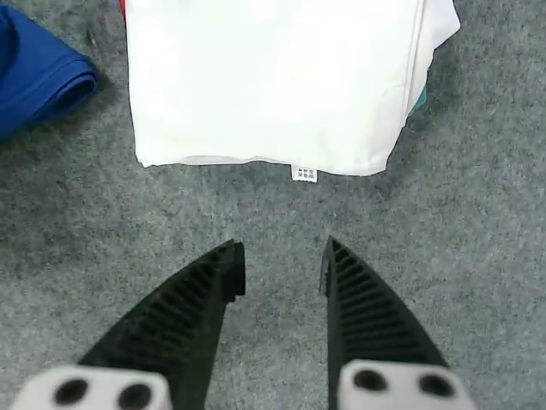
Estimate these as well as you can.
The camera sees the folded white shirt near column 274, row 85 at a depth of 206 mm.
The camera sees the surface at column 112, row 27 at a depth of 243 mm.
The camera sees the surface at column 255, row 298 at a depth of 284 mm.
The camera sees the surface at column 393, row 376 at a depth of 76 mm.
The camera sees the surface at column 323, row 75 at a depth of 208 mm.
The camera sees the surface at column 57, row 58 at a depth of 222 mm.
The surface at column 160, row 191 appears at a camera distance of 263 mm.
